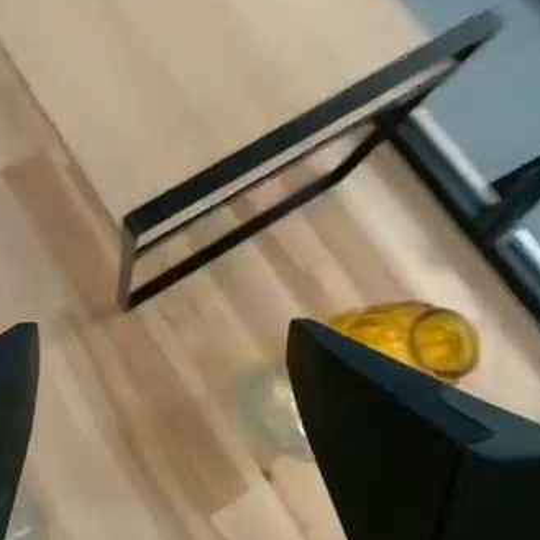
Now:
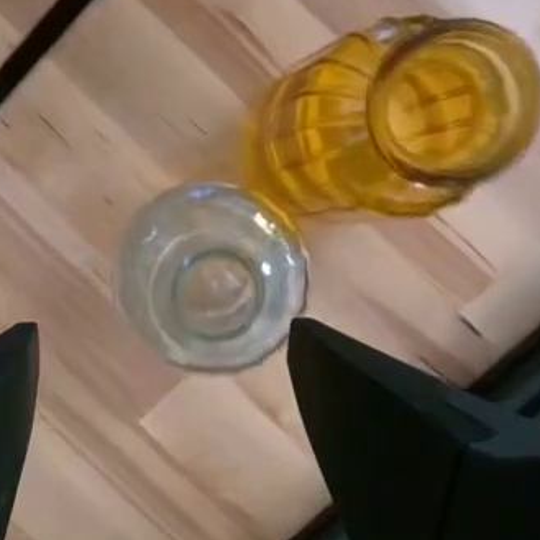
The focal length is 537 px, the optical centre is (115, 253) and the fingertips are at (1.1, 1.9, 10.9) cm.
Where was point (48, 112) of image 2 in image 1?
[197, 298]
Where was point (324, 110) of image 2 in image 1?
[383, 336]
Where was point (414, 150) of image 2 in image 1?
[430, 361]
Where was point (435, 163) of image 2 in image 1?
[439, 368]
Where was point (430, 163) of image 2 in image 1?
[437, 367]
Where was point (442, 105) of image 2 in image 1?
[440, 345]
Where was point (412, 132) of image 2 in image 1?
[429, 355]
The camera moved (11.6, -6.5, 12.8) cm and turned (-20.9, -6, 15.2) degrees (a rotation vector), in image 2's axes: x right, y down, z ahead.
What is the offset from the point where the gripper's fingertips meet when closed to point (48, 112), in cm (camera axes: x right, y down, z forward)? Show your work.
In image 1: (197, 298)
Lens distortion: small
Corrected for the turn = (197, 298) rotated by (20.9, 6, -15.2) degrees = (243, 66)
Shift in x = 243 - 48 = 195 px
Pixels from centre = 243 - 115 = 128 px
Depth = (focal length · move right - pixels from centre · move ahead) / shift = (537 · 11.6 - 128 · 12.8) / 195 = (6229.2 - 1638.4) / 195 = 4590.8 / 195 = 23.5 cm
Right of the camera = (x - centre x) · depth / focal length = (48 - 115) · 23.5 / 537 = -2.9 cm
Down from the camera = (y - centre y) · depth / focal length = (112 - 253) · 23.5 / 537 = -6.2 cm
From the fingertips = (right, down, depth) - fingertips = (-2.9, -6.2, 23.5) - (1.1, 1.9, 10.9) = (-4.0, -8.1, 12.6) cm
If I closed now, would that point be between the fingertips? no
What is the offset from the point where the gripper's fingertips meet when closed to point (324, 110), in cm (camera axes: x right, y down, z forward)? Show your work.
In image 1: (383, 336)
Lens distortion: small
Corrected for the turn = (383, 336) rotated by (20.9, 6, -15.2) degrees = (455, 49)
Shift in x = 455 - 324 = 131 px
Pixels from centre = 455 - 115 = 340 px
Depth = (focal length · move right - pixels from centre · move ahead) / shift = (537 · 11.6 - 340 · 12.8) / 131 = (6229.2 - 4352) / 131 = 1877.2 / 131 = 14.3 cm
Right of the camera = (x - centre x) · depth / focal length = (324 - 115) · 14.3 / 537 = 5.6 cm
Down from the camera = (y - centre y) · depth / focal length = (110 - 253) · 14.3 / 537 = -3.8 cm
From the fingertips = (right, down, depth) - fingertips = (5.6, -3.8, 14.3) - (1.1, 1.9, 10.9) = (4.5, -5.7, 3.4) cm
If I closed now, would that point be between the fingertips? no
